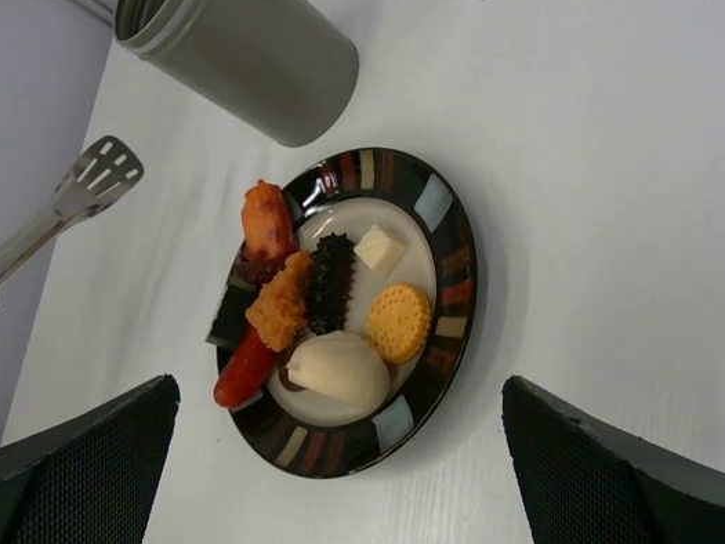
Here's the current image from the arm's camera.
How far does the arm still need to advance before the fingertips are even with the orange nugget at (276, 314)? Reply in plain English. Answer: Roughly 0.144m ahead of the tips.
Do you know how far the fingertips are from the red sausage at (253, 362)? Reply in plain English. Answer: I'd put it at 0.238m.
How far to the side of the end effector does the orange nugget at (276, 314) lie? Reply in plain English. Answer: Close to 0.043m to the left.
